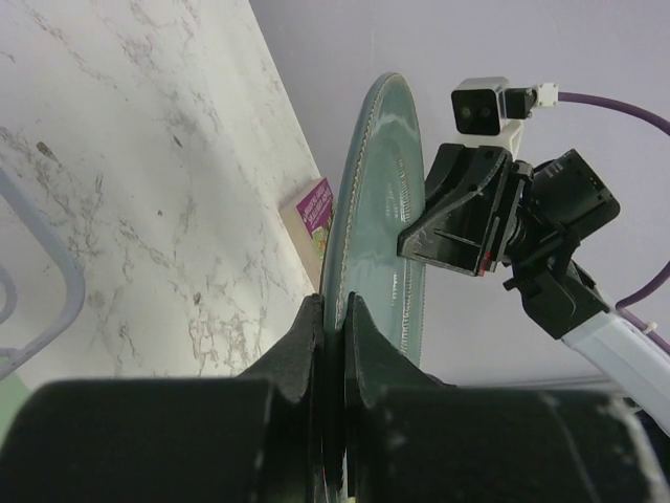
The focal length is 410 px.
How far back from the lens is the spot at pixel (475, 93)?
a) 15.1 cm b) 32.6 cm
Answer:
b
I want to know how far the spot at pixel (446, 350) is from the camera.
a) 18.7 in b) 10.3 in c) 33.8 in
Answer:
c
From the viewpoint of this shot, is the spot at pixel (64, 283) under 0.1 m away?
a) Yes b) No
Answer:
b
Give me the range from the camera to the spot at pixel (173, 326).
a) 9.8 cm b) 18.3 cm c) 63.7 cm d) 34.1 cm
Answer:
d
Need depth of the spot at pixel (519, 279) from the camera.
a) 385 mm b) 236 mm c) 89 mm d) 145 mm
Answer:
a
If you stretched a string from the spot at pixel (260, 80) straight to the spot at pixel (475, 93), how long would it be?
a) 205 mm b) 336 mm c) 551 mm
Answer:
b
